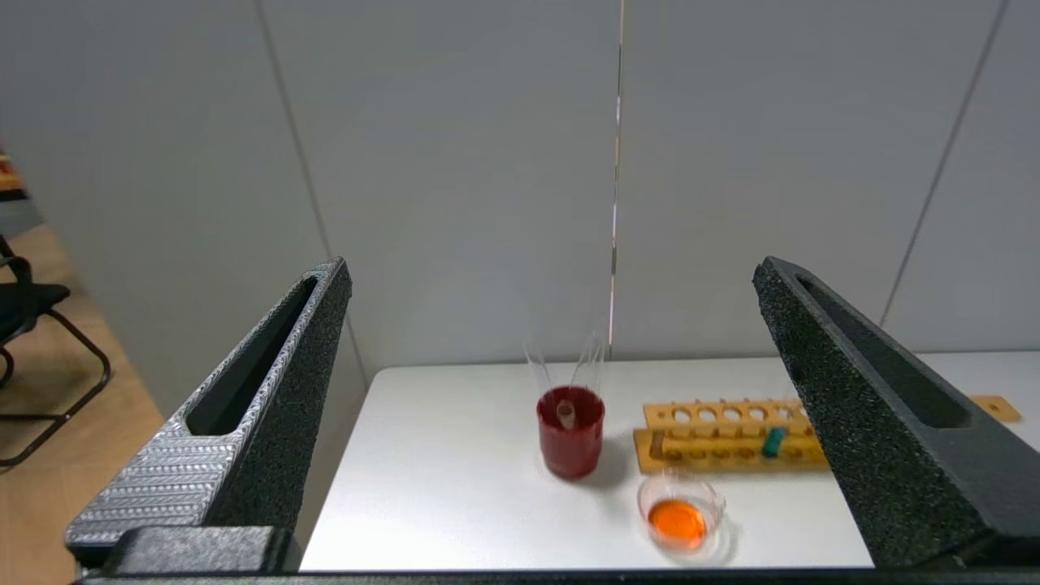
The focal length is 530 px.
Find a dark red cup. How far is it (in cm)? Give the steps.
Location: (572, 448)
Opposite edges: (570, 386), (570, 478)
Size in pixels = 478 − 386 = 92 px
Actual size ≈ 11.2 cm
Depth = focal length × actual size / size in pixels = 530 × 11.2 / 92 = 64.5 cm
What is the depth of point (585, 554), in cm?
56.2
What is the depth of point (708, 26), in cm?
58.1
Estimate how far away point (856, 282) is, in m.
0.748
